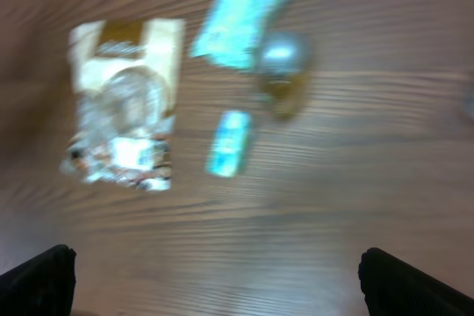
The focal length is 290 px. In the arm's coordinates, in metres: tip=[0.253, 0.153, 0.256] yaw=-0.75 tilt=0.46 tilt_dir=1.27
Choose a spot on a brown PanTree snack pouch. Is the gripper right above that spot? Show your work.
Brown PanTree snack pouch: at (125, 53)
Where the gripper would land: (270, 181)
Gap right in the picture: about -0.187 m
Gap up in the picture: about 0.164 m
Picture right, in the arm's axes = (cos(yaw), sin(yaw)) = (cos(-0.75), sin(-0.75)) = (0.732, -0.682)
Picture up, in the arm's axes = (-sin(yaw), cos(yaw)) = (0.682, 0.732)
Move = gap right * picture right + gap up * picture up = -0.187 * (0.732, -0.682) + 0.164 * (0.682, 0.732) = (-0.025, 0.248) m
Target = tip + move = (0.253, 0.153) + (-0.025, 0.248) = (0.228, 0.401) m
Length of the move = sqrt((-0.025)^2 + 0.248^2) = 0.249 m
Lined up (within 0.02 m)? 0.249 >= 0.02, so no
